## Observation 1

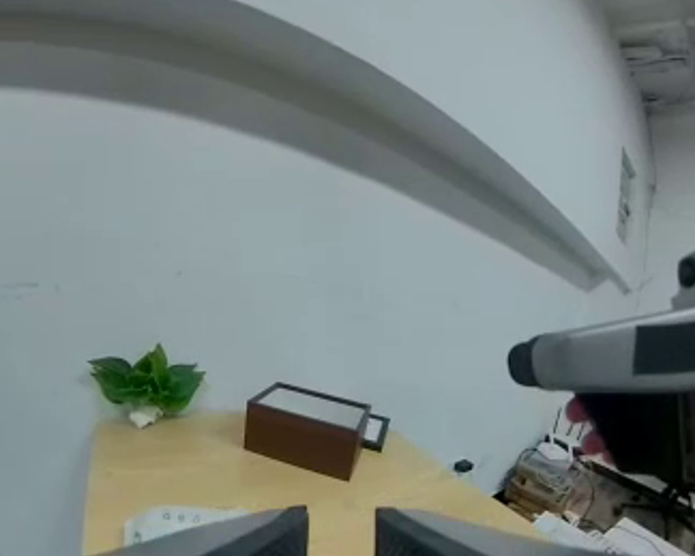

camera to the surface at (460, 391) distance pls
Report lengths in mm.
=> approx. 1122 millimetres
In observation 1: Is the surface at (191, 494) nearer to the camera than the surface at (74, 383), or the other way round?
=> the surface at (191, 494)
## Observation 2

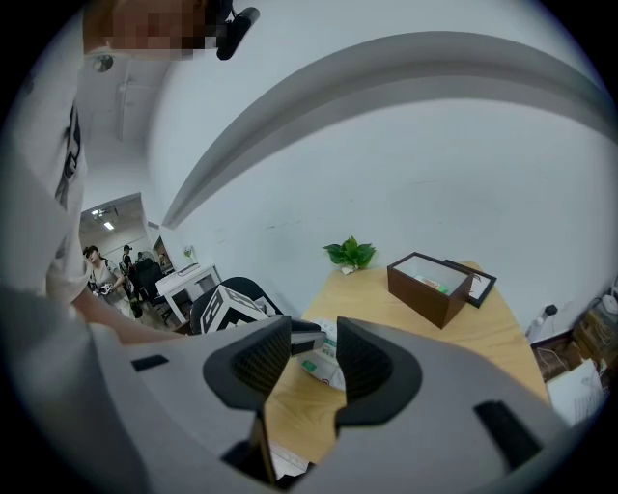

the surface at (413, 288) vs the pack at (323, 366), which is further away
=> the surface at (413, 288)
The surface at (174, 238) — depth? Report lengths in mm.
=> approx. 1962 millimetres
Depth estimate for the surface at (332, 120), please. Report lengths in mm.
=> approx. 448 millimetres
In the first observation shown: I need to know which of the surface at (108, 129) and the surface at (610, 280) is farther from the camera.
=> the surface at (610, 280)
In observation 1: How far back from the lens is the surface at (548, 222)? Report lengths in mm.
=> approx. 1268 millimetres
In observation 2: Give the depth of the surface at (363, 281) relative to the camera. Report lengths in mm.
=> approx. 535 millimetres
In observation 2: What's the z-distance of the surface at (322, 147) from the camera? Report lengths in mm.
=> approx. 510 millimetres
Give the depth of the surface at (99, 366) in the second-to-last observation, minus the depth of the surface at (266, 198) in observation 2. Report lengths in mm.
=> -232 millimetres
